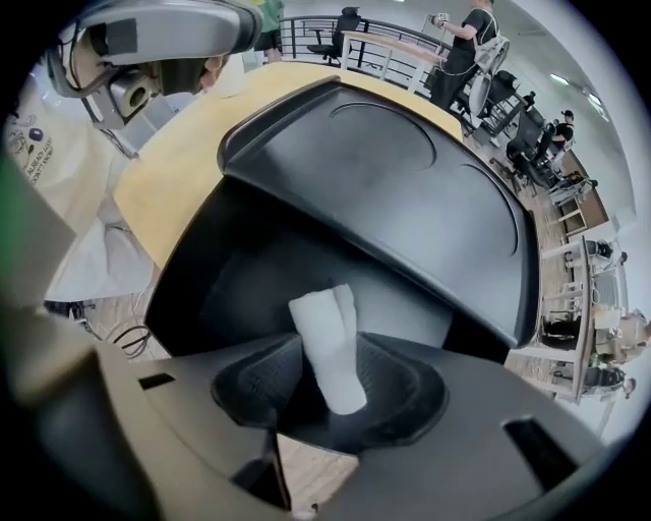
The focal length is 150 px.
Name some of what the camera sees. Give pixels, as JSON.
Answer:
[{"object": "box", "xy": [376, 172]}]

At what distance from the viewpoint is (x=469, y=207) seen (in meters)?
0.080
